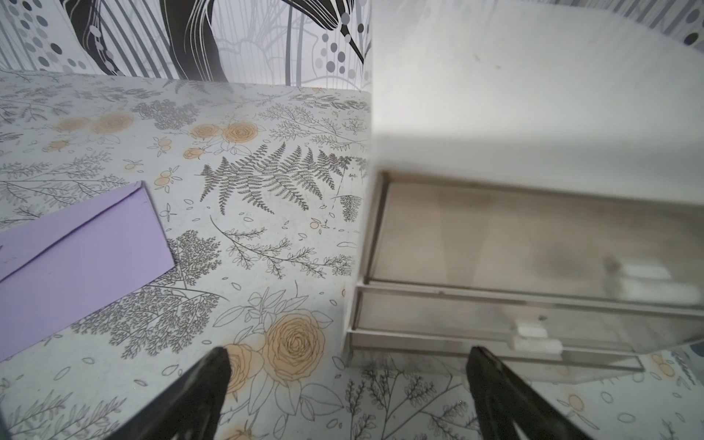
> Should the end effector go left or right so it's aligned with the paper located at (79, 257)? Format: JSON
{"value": "left"}
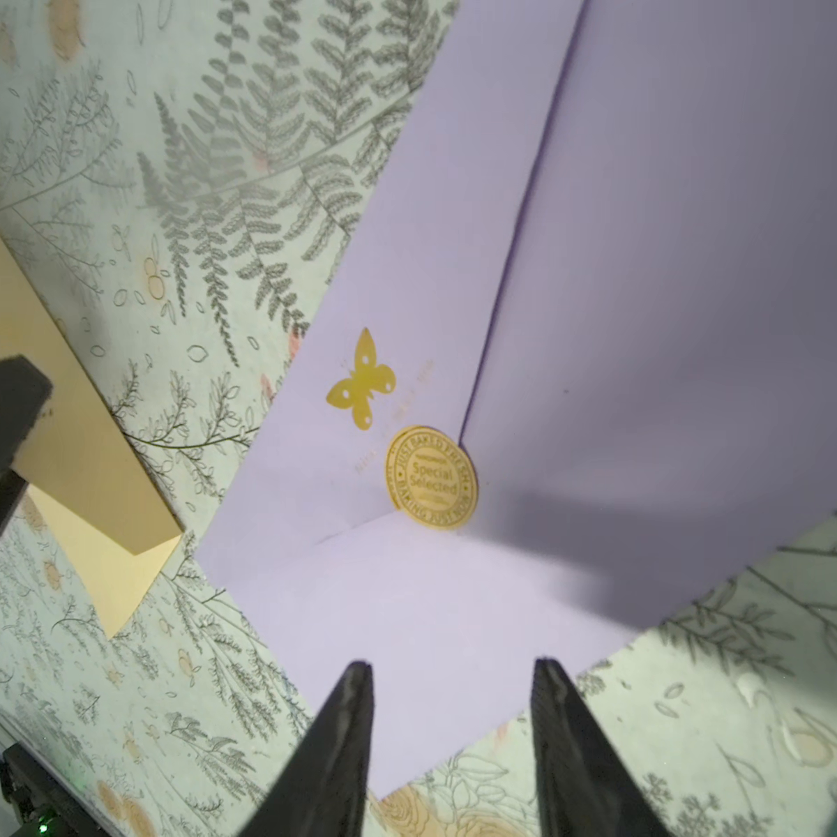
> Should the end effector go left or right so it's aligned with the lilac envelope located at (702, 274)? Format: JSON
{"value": "right"}
